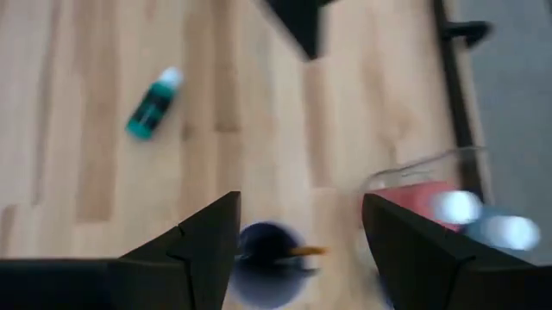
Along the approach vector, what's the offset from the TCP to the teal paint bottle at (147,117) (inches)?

10.2 inches.

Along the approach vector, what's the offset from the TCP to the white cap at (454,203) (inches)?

4.1 inches.

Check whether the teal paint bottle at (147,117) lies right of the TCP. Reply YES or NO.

NO.

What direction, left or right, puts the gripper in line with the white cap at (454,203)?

Right.

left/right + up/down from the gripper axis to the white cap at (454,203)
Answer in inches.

5.4 inches right and 2.4 inches down.

